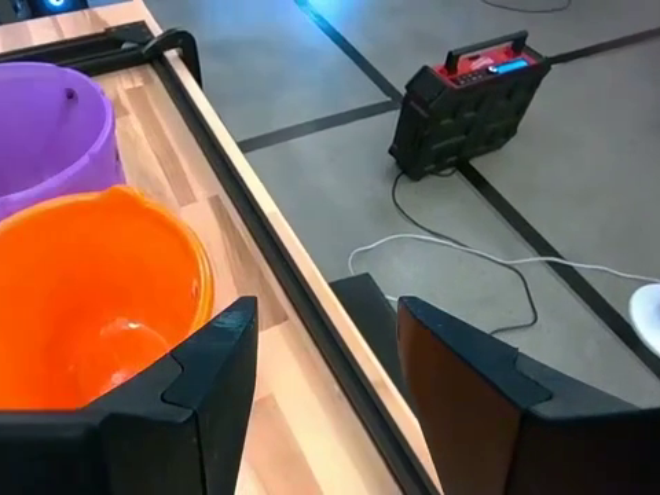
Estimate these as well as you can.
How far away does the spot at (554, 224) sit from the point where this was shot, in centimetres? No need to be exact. 168 cm.
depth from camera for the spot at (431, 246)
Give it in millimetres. 1561 mm.
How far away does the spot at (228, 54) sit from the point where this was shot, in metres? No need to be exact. 2.13 m.
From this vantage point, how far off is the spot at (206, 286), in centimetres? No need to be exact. 28 cm.
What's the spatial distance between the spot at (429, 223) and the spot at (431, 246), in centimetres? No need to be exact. 10 cm.
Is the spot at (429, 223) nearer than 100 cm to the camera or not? No.
